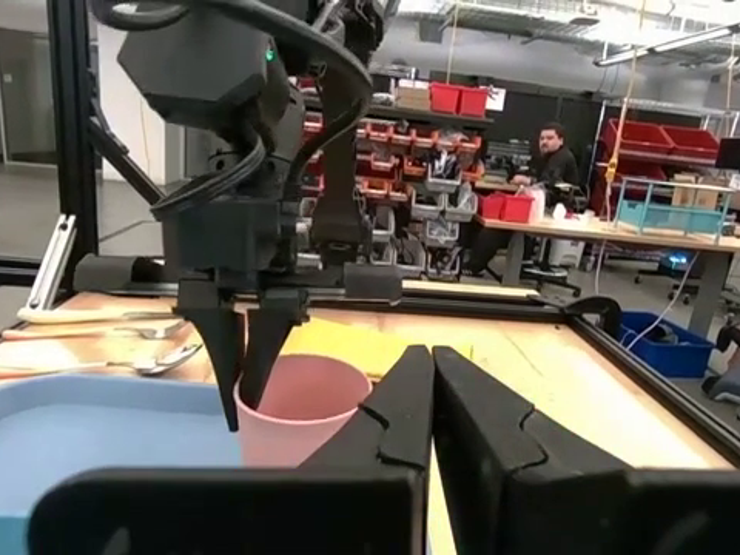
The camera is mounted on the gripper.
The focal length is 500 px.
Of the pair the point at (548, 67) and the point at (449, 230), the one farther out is the point at (548, 67).
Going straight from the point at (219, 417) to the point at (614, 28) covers 5.02 m.
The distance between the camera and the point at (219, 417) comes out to 0.43 m.
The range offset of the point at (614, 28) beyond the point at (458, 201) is 2.14 m.
